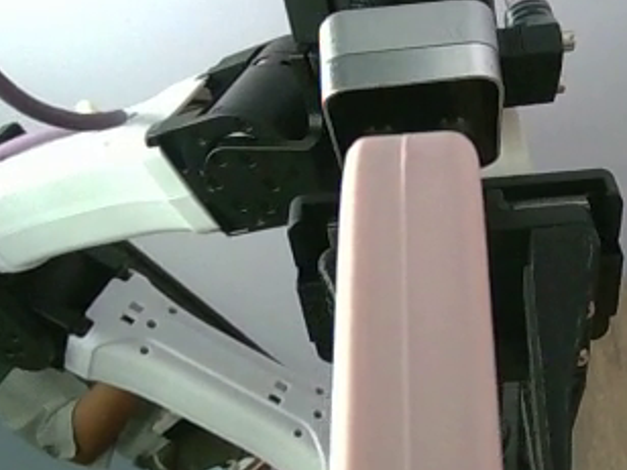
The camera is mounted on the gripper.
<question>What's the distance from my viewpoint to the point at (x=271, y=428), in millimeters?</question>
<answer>513 millimeters.</answer>
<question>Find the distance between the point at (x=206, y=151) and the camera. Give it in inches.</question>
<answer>13.6 inches.</answer>
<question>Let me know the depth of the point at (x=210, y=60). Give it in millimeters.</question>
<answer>744 millimeters.</answer>
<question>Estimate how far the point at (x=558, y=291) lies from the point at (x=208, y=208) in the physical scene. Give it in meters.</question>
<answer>0.198 meters.</answer>
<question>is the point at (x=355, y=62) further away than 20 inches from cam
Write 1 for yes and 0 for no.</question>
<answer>0</answer>
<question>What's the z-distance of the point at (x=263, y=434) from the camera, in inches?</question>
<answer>20.3 inches.</answer>
